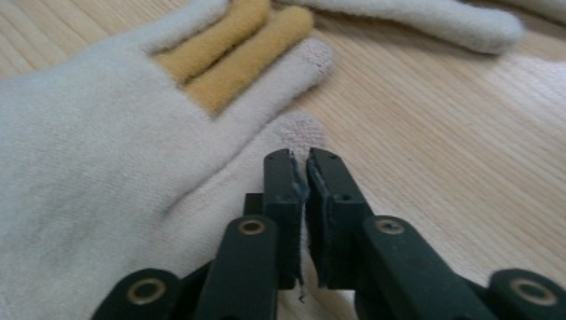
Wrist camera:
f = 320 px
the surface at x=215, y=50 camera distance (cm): 11.6
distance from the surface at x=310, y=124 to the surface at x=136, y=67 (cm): 6.0
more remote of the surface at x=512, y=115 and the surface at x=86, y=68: surface at x=512, y=115
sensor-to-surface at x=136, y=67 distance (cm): 9.9
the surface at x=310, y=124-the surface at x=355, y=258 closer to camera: surface at x=355, y=258
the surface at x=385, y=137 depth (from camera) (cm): 12.3
